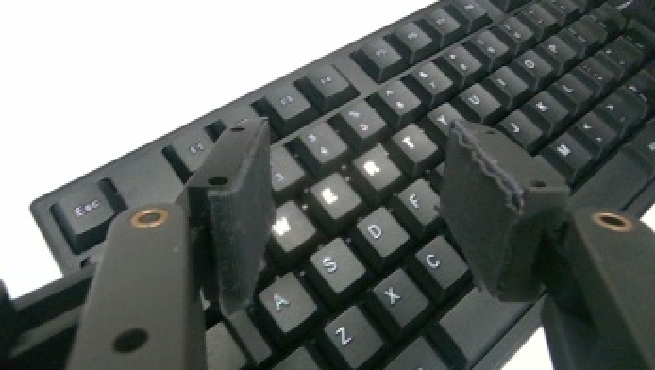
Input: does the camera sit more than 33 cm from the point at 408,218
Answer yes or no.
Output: No
